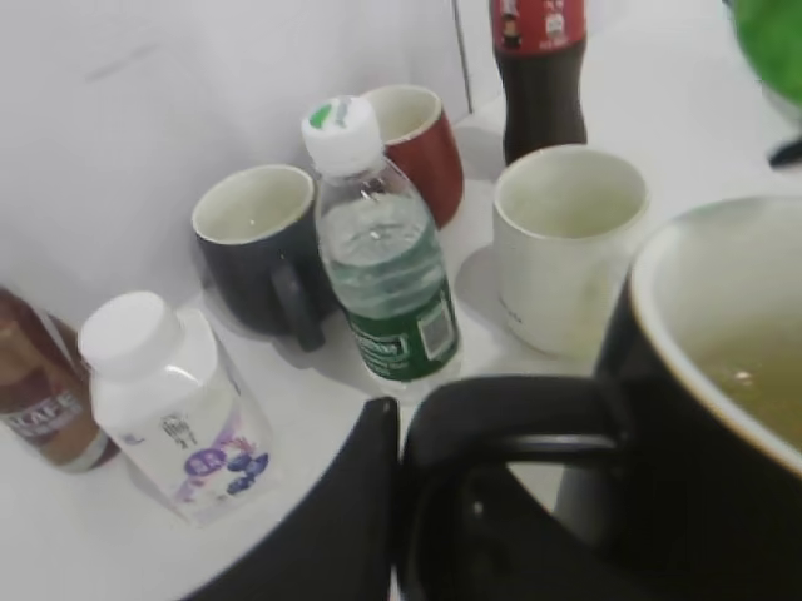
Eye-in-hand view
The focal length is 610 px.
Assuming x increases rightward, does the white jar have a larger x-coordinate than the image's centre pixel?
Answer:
No.
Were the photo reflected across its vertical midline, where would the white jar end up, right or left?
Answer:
Right.
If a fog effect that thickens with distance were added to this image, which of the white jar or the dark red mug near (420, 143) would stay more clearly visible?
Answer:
The white jar.
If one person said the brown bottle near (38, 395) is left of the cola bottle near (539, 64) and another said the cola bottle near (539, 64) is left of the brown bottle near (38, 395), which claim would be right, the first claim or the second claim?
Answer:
The first claim.
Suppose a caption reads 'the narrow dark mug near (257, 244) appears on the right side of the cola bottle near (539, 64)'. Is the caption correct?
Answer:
No.
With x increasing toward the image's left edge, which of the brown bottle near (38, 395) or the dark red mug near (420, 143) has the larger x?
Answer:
The brown bottle.
